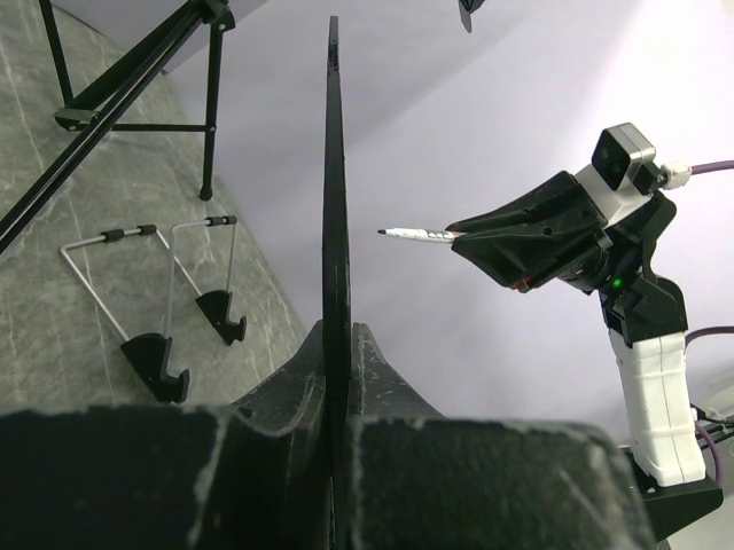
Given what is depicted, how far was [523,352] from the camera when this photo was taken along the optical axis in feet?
2.663

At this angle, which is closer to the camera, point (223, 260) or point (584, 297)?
point (223, 260)

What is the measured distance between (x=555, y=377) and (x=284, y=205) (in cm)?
58.8

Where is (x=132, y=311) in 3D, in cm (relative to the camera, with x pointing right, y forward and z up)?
(-22.9, 43.8, -3.3)

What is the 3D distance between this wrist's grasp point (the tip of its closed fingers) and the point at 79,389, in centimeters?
29.9

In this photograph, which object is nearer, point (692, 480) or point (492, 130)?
point (692, 480)

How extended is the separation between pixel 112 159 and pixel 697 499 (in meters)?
0.762

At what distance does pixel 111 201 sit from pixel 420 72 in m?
0.550

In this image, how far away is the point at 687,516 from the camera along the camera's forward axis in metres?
0.478

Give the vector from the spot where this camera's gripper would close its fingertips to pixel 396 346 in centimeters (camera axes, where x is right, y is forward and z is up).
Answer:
(6.4, 69.2, -11.1)

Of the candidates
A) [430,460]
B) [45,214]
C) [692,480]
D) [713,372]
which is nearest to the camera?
[430,460]

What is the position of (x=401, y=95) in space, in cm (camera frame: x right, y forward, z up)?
(6.5, 79.2, 32.3)

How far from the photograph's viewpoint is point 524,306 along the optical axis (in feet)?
2.634

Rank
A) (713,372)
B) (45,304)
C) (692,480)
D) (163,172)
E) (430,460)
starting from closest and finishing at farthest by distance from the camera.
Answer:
(430,460) < (45,304) < (692,480) < (163,172) < (713,372)

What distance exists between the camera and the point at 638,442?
50.1cm

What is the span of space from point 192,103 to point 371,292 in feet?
1.621

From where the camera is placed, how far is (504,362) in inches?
32.21

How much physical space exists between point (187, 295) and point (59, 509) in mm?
540

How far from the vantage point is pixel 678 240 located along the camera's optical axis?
0.757 metres

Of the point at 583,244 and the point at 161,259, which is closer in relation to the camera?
the point at 583,244

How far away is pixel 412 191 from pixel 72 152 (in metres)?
0.567

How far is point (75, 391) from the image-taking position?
13.36 inches

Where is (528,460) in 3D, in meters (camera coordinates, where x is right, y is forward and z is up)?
(0.012, 0.033, -0.013)

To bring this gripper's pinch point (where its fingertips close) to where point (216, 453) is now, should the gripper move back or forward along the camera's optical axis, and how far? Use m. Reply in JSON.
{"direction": "back", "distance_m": 0.114}

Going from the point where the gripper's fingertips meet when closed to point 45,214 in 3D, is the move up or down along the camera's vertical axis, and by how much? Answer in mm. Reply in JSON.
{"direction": "up", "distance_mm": 74}

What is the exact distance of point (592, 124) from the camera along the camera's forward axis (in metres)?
0.756

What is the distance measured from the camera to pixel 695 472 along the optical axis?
0.481 m
